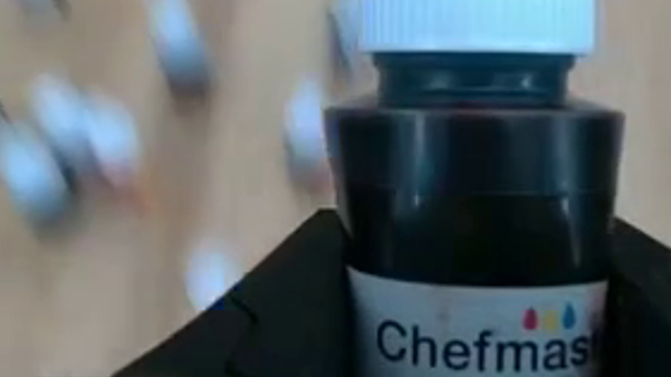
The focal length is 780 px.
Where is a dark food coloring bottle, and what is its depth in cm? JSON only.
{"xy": [476, 153], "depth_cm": 7.7}
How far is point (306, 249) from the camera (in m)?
0.086
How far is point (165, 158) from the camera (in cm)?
31.0
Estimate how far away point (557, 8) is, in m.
0.084
